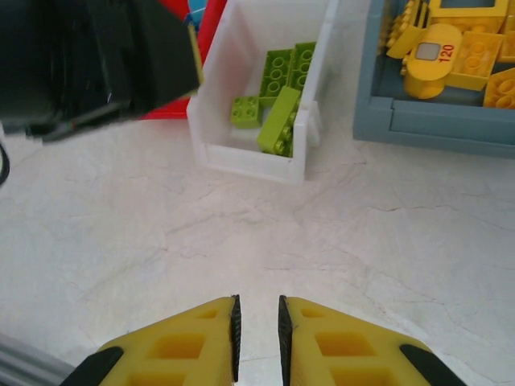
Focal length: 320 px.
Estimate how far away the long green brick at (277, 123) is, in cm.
32.0
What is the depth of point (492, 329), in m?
0.249
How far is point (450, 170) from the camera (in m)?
0.291
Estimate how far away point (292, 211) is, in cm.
32.8
